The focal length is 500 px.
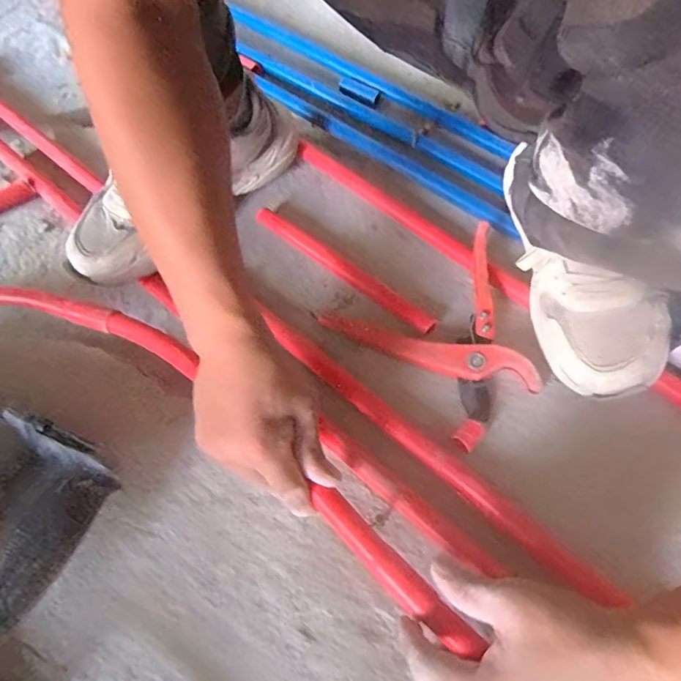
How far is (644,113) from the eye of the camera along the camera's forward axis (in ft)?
0.452

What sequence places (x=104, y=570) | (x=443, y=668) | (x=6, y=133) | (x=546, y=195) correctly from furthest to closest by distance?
(x=6, y=133) → (x=104, y=570) → (x=443, y=668) → (x=546, y=195)

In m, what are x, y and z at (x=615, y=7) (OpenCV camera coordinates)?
(0.072, -0.087, 0.131)

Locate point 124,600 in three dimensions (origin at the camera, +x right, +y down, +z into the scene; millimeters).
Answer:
(-172, 207, 398)

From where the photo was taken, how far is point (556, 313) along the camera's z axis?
433mm

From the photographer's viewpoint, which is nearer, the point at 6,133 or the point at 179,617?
the point at 179,617

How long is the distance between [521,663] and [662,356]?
280 mm

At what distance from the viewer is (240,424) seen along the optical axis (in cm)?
34.0

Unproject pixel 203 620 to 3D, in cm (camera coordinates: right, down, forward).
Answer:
(-10.7, 21.8, 38.7)

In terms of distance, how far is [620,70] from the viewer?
0.137 m

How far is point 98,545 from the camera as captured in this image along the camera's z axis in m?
0.420

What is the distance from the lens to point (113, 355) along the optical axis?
0.524 meters

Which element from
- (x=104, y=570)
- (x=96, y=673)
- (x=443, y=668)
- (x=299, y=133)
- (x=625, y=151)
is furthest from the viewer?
(x=299, y=133)

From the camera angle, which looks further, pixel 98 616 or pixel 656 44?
pixel 98 616

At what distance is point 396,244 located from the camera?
1.877 feet

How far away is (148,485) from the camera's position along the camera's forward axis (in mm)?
444

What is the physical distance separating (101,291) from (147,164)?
0.928ft

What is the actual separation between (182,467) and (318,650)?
18.8 centimetres

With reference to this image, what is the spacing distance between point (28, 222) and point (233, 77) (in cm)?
33.2

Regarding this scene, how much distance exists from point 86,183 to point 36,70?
29.2 cm

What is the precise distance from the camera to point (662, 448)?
43.2 cm

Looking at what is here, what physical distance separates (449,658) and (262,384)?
203mm
